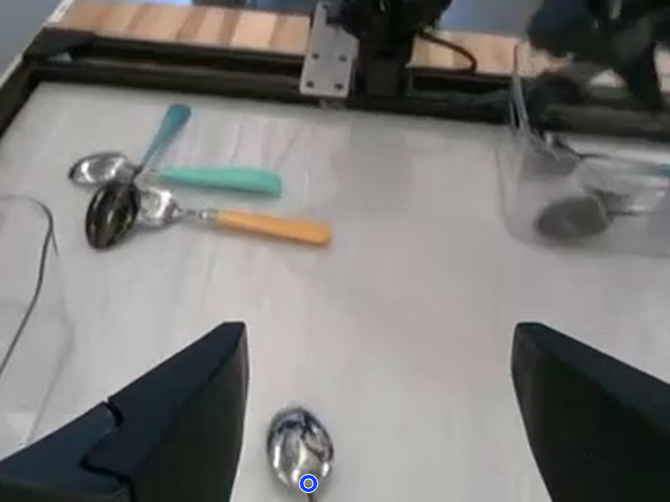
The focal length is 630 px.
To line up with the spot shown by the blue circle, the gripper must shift left.
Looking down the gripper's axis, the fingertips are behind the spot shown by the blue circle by 22.9 centimeters.
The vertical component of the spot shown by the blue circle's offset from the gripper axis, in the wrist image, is 22.8 centimeters down.
